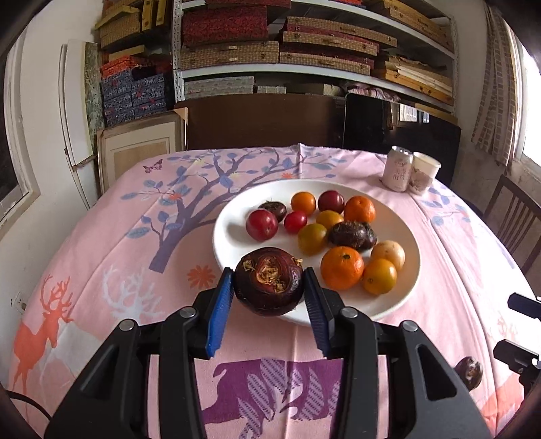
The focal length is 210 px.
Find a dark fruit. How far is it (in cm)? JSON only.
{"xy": [267, 281], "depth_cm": 10.7}
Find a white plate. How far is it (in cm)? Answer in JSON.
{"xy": [232, 241], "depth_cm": 24.0}
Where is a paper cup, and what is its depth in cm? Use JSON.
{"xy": [427, 166], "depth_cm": 33.3}
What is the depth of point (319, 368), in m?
0.140
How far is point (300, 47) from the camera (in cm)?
81.8
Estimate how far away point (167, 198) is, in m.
0.352
